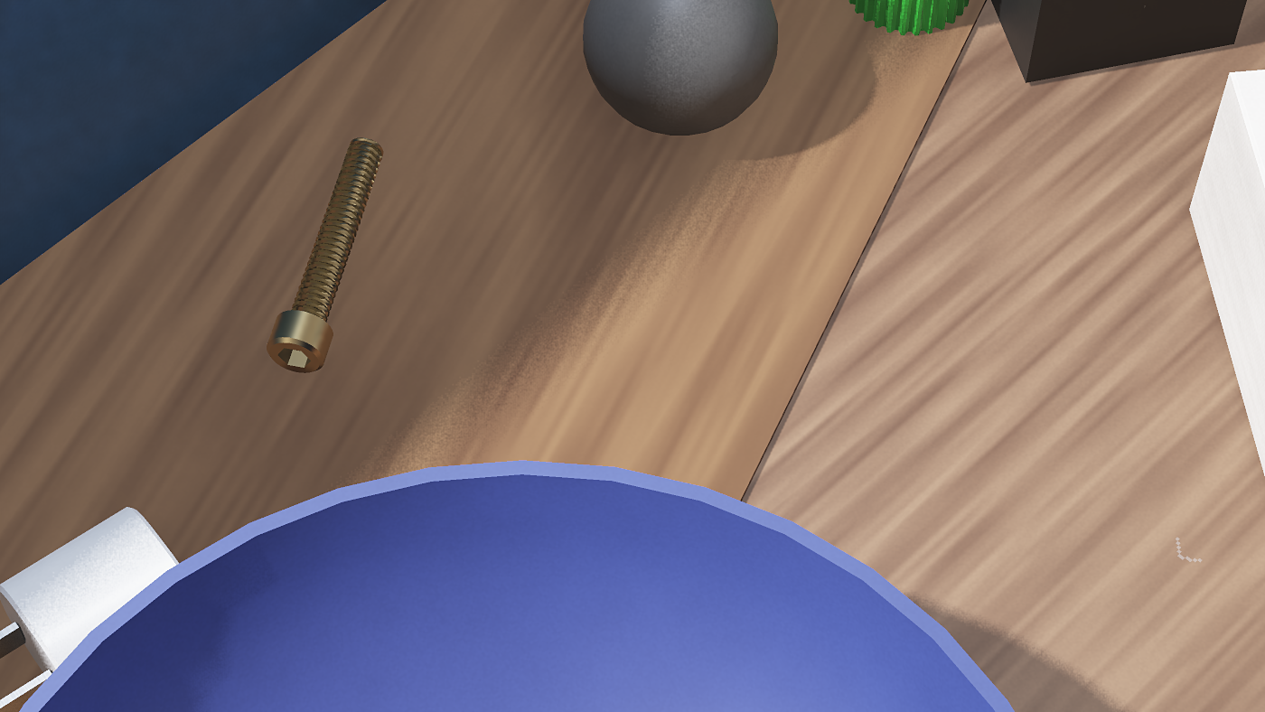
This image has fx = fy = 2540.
Determine whether the bolt near x=326, y=265 is positioned at a distance of less than 40 cm from the camera. (Y/N)
N
Please tell me the depth of pixel x=187, y=665 as seen from the camera.
45.4 cm
Say whether pixel x=133, y=636 sits closer to the lens than pixel x=952, y=28 does. (Y/N)
Y
Measure the straight-line distance from the bolt near x=326, y=265 to pixel x=187, y=665.
11.2 cm
Quick sanity check: pixel x=537, y=495 more than 35 cm out from the camera? (Y/N)
Y
Work out how far pixel x=395, y=568 is from the camera's viewpoint.
46.5 cm
